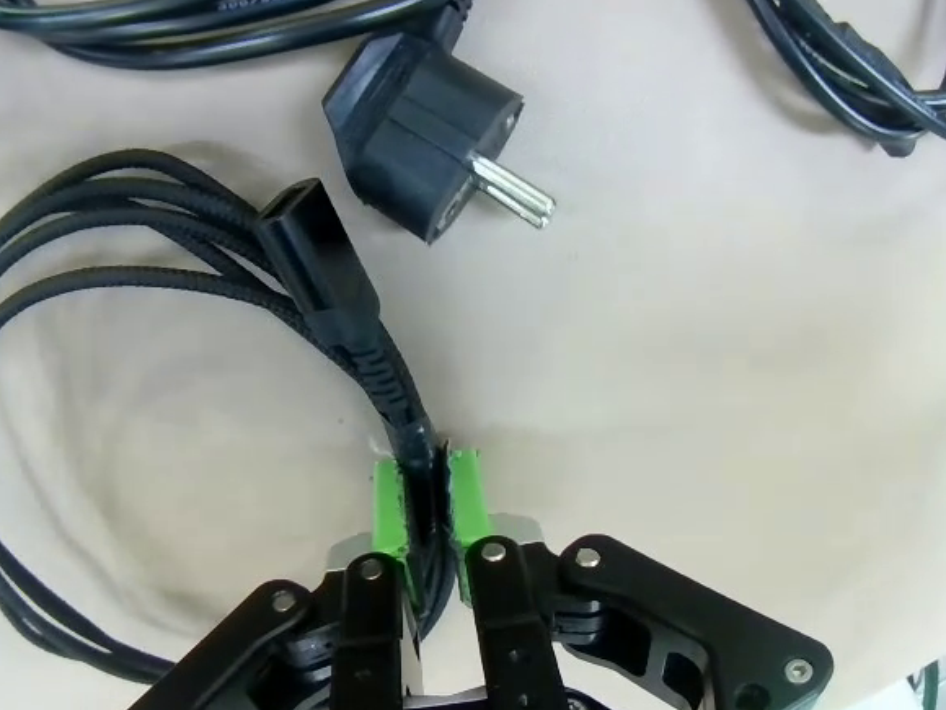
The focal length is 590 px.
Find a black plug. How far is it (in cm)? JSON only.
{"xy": [423, 126], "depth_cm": 10.8}
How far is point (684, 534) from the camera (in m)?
0.189
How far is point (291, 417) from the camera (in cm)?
16.0
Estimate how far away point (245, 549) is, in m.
0.175
